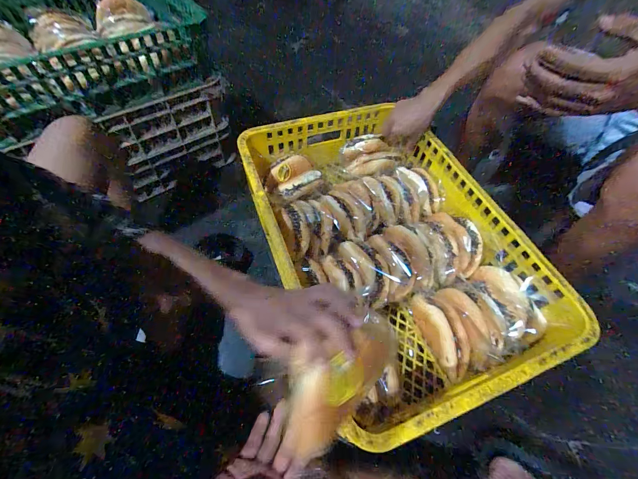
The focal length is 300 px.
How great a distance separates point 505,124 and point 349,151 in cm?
33.8

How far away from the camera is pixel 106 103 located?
0.70 meters

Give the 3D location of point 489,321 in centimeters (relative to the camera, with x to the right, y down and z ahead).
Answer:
(28.3, 13.7, 49.3)

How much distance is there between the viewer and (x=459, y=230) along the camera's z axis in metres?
0.62

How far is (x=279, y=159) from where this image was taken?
28.78 inches

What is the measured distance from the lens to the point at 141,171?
2.816 ft

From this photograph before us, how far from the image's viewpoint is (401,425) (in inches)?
14.28

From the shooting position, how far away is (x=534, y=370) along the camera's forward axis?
0.41 metres

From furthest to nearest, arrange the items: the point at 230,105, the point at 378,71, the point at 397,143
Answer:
the point at 230,105, the point at 397,143, the point at 378,71

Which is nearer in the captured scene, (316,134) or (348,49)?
(348,49)

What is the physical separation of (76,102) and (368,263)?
0.73 m

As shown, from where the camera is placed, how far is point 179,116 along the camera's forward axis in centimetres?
81.0

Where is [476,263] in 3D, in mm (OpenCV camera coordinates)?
(310, 48, 584)

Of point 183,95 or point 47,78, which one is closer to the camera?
point 47,78

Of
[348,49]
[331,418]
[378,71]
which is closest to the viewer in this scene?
[331,418]

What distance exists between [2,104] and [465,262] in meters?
0.97

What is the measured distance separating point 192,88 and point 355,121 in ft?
1.42

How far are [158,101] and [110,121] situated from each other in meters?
0.12

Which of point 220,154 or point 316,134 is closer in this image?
point 316,134

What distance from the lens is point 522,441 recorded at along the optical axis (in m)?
0.55

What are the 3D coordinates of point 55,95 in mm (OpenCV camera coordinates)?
(-566, -309, 637)

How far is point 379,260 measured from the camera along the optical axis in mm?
571

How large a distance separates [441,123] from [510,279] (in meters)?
0.36
